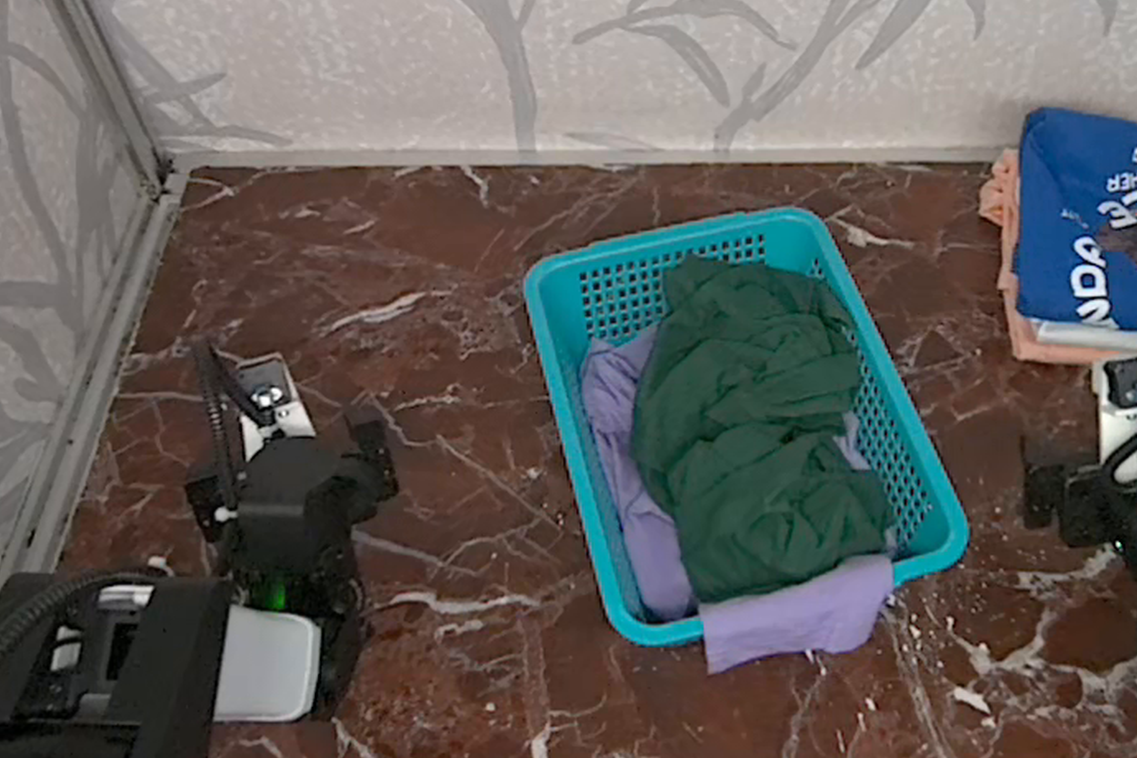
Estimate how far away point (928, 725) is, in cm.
87.4
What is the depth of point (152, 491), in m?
0.999
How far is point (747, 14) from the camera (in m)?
1.156
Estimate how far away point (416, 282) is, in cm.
114.6
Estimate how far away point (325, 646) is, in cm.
70.9
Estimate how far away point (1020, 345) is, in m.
1.073
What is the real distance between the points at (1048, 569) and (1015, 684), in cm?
10.3
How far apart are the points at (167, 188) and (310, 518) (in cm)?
65.0
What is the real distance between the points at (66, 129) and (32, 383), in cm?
24.4
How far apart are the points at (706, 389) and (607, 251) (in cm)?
15.5
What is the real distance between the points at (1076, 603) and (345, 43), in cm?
82.7
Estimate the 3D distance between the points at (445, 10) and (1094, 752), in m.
0.833
